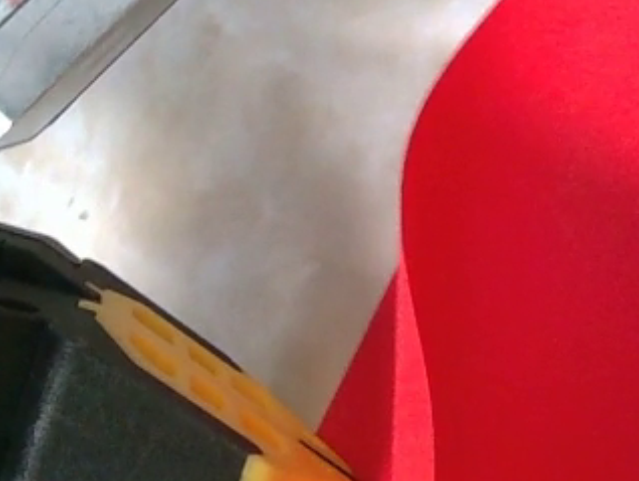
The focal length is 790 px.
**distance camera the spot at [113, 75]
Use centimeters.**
About 25.9 centimeters from the camera.

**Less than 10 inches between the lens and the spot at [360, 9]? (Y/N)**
Y.

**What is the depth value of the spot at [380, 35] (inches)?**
Somewhere near 7.1 inches.

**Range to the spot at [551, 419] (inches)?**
Somewhere near 5.2 inches.

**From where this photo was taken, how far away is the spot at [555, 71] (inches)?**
Looks like 5.6 inches.

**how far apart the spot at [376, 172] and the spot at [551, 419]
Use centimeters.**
6.8 centimeters

